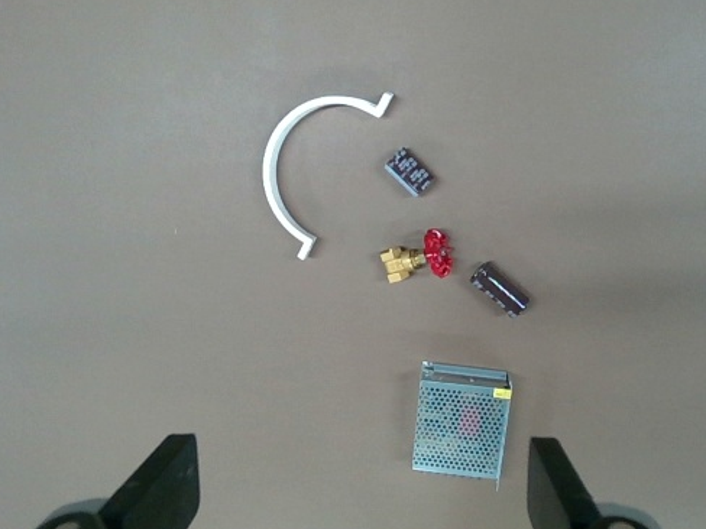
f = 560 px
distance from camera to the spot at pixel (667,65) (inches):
21.0
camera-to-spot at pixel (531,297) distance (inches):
23.8
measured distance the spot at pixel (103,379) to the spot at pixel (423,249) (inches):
16.7
